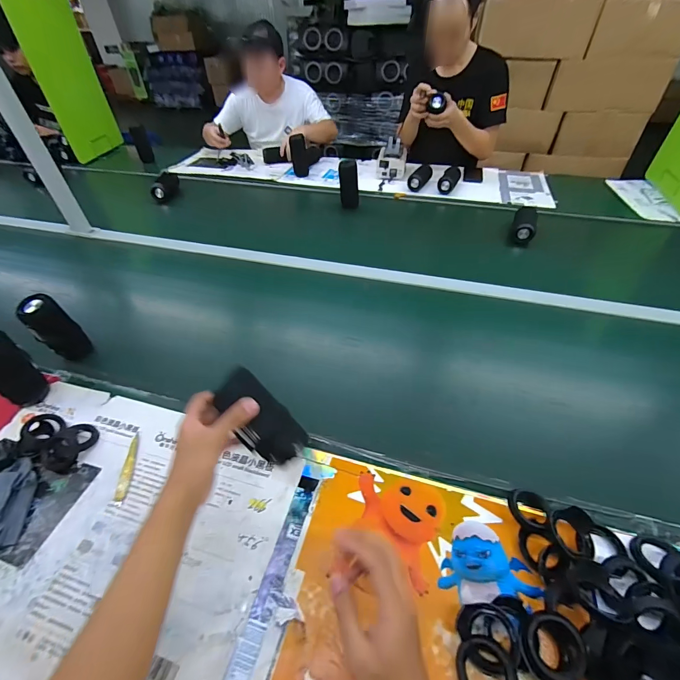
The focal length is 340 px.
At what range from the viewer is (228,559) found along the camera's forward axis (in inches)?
18.45

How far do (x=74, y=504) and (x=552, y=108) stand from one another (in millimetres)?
2921

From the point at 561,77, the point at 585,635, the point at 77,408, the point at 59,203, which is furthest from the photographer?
the point at 561,77

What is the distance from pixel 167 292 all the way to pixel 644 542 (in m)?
1.45

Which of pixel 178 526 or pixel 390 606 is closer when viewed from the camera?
pixel 390 606

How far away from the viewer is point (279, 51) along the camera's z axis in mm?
1545

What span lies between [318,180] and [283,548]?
1399 millimetres

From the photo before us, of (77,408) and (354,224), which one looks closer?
(77,408)

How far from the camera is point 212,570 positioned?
46.0 centimetres

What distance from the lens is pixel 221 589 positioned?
44.6 cm

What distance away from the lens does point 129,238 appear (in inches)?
48.44

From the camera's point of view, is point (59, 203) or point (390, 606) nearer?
point (390, 606)

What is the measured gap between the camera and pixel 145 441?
59.7cm

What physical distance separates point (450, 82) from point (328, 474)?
5.408ft

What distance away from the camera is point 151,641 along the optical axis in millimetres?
352

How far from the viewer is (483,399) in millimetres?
854

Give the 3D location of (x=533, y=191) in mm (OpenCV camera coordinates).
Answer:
(770, -593, 1363)

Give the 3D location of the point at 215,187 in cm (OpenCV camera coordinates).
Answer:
(-52.9, -64.8, 145.2)

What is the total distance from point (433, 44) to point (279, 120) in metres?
0.80

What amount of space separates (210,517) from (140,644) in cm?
17.0

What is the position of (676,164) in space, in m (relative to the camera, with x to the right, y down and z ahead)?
(1.223, -0.636, 1.242)

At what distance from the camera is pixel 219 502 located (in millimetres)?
521

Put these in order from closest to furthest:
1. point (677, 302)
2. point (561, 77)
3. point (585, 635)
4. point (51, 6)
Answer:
point (585, 635) → point (677, 302) → point (51, 6) → point (561, 77)
